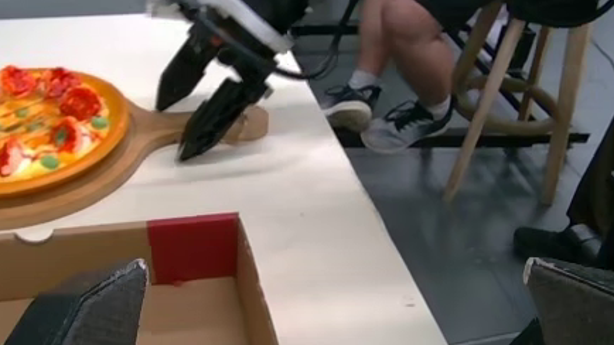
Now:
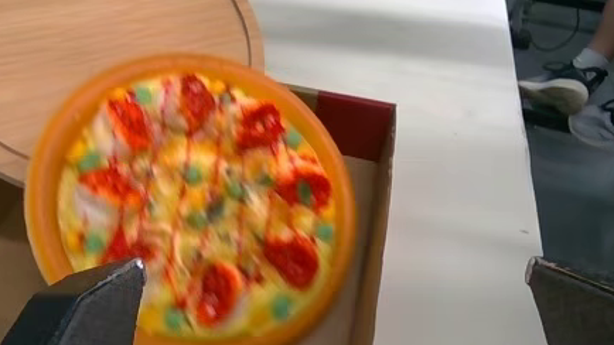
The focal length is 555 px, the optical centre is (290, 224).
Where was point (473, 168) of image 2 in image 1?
[334, 249]
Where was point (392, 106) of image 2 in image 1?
[235, 215]
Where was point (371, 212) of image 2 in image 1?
[253, 342]
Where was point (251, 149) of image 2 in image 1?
hidden
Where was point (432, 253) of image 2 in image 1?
out of view
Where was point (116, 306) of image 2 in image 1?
on the gripper
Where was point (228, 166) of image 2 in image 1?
out of view
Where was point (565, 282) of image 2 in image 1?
on the gripper
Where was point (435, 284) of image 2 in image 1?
out of view
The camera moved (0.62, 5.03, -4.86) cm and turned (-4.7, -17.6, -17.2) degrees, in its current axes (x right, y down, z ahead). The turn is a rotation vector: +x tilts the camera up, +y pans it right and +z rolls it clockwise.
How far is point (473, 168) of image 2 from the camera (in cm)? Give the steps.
In image 1: (334, 249)
Lens distortion: small
Corrected for the turn = (334, 249) rotated by (4.7, 17.6, 17.2) degrees = (510, 244)
Disparity in y = 244 - 168 = 76 px
Pixels from centre = 244 - 224 = 20 px
Depth = (focal length * move down - pixels from centre * move ahead) / disparity = (555 * 5.03 - 20 * (-4.86)) / 76 = (2791.65 - (-97.2)) / 76 = 2888.85 / 76 = 38.0 cm
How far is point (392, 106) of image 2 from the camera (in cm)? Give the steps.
In image 1: (235, 215)
Lens distortion: small
Corrected for the turn = (235, 215) rotated by (4.7, 17.6, 17.2) degrees = (417, 179)
Disparity in y = 179 - 106 = 73 px
Pixels from centre = 179 - 224 = -45 px
Depth = (focal length * move down - pixels from centre * move ahead) / disparity = (555 * 5.03 - (-45) * (-4.86)) / 73 = (2791.65 - 218.7) / 73 = 2572.95 / 73 = 35.2 cm
